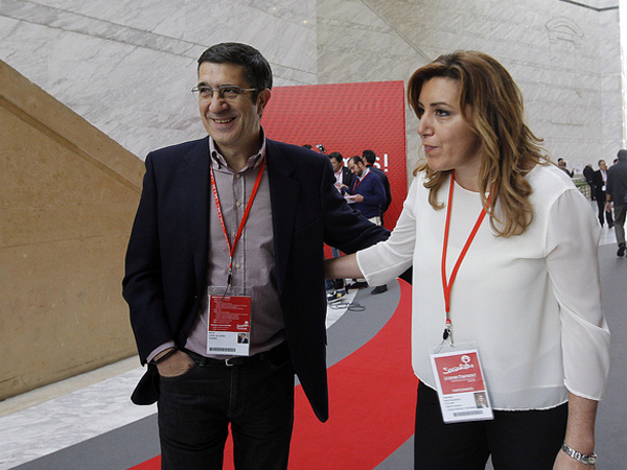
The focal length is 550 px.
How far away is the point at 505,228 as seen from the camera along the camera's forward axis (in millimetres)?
1326

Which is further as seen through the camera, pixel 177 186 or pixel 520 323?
pixel 177 186

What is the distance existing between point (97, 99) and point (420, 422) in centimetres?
809

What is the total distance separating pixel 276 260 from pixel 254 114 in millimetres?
475

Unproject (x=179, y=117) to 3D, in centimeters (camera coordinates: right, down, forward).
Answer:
(-231, -202, 943)

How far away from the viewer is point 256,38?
1094cm

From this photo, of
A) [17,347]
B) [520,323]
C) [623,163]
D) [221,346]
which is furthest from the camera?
[623,163]

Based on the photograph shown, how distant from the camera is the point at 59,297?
3.88m

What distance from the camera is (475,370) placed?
54.7 inches

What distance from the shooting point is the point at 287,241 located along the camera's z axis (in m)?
1.74

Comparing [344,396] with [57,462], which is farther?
[344,396]

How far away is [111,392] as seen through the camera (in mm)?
3805

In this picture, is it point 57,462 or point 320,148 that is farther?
point 320,148

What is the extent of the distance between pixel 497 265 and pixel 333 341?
373 centimetres

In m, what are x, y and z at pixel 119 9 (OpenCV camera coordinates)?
(-3.08, -3.58, 8.73)

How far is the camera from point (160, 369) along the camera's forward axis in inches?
67.3

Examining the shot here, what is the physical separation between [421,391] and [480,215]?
21.3 inches

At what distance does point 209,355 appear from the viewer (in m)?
1.72

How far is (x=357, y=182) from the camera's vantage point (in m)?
7.25

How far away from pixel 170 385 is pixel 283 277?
500mm

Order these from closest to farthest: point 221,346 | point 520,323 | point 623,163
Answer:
point 520,323 < point 221,346 < point 623,163

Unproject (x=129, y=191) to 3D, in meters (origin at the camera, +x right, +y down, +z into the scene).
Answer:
(-1.48, -0.35, 4.40)

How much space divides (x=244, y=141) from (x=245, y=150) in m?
0.05
